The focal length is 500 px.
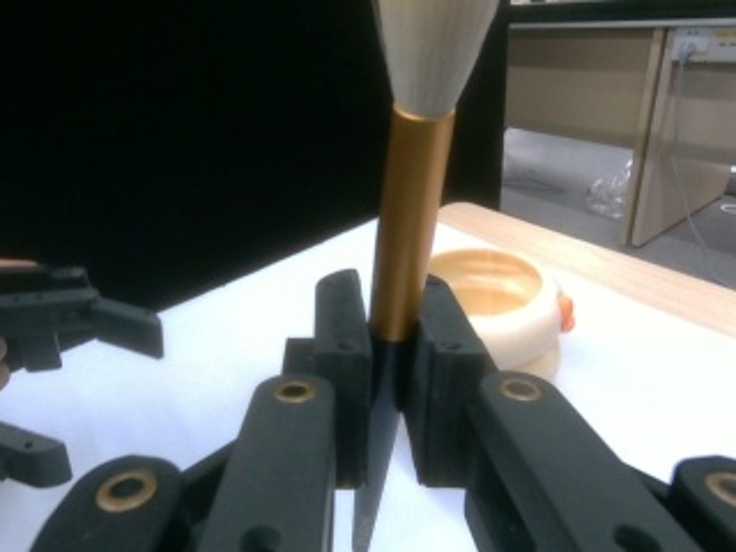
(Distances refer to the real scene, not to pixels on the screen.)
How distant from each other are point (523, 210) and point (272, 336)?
1.907 m

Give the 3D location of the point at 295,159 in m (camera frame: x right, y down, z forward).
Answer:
(-0.151, -0.240, 1.025)

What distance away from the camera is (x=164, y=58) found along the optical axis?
82.7 cm

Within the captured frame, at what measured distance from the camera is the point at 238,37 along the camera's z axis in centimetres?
88.5

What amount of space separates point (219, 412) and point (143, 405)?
0.213ft

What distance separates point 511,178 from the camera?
8.075 feet

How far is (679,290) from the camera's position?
46.8cm

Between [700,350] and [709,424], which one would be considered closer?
[709,424]

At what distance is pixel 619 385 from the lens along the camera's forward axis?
13.81 inches

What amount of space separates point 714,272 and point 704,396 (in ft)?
5.134

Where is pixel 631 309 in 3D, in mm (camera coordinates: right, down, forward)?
(211, 27, 419)

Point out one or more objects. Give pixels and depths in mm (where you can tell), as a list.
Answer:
- cream ringed pot [495, 302]
- brush [412, 196]: 77 mm

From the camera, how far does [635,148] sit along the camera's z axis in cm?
165.7

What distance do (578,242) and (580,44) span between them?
4.586 feet

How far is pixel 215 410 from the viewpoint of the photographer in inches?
14.27

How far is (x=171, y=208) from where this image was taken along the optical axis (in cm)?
91.5

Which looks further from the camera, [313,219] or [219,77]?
[313,219]
